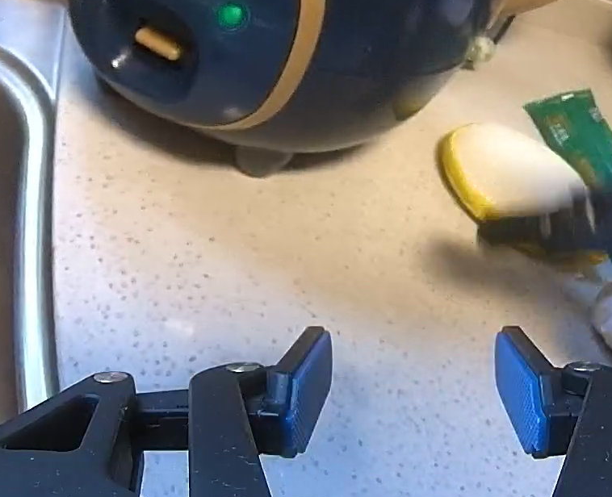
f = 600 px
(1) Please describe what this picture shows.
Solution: A gripper with two blue-padded fingers is positioned over a speckled light countertop, with a dark blue rounded appliance, a blurred yellow and white object and a green packet beyond it, and a metal sink edge at the left.
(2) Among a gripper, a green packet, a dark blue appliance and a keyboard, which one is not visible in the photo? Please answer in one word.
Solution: Keyboard
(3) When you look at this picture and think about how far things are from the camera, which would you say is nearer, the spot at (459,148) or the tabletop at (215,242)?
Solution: The tabletop at (215,242)
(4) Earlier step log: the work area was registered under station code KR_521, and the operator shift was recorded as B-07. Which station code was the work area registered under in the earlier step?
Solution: The work area was registered under station code KR_521.
